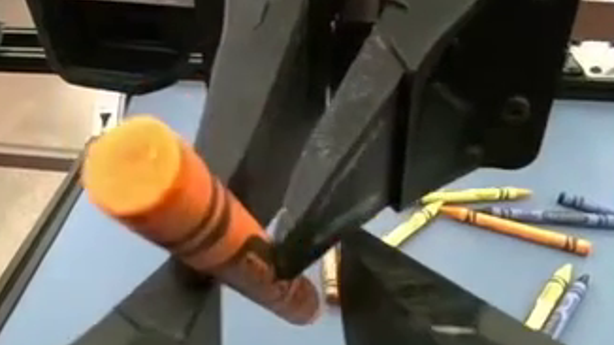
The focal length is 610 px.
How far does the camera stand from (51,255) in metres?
0.40

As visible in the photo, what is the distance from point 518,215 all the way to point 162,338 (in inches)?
15.85

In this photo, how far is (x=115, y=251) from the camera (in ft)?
1.32

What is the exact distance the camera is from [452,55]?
4.72 inches

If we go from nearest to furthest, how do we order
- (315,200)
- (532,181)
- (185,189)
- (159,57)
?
(185,189), (315,200), (159,57), (532,181)

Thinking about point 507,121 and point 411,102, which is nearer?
point 411,102

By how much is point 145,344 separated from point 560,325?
34.1cm

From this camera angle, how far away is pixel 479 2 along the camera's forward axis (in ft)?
0.34

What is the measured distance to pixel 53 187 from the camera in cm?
171.7

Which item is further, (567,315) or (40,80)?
(40,80)

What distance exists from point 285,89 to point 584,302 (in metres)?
0.34

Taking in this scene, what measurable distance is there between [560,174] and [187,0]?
39.7 centimetres

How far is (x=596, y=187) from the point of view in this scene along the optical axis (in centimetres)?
46.9

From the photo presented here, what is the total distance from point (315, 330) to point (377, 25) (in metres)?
0.28

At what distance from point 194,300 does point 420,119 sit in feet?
0.17

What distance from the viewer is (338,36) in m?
0.14

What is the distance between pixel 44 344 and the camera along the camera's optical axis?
13.22 inches

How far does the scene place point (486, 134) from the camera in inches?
5.08

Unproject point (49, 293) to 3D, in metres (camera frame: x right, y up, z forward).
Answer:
(-0.162, -0.076, 0.367)

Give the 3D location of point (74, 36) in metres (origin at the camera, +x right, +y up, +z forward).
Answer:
(-0.065, 0.038, 0.164)

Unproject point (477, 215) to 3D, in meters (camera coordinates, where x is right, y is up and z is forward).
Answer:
(0.111, -0.029, 0.431)

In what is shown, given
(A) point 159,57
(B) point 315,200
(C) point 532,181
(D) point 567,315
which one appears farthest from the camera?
(C) point 532,181

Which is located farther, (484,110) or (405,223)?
(405,223)
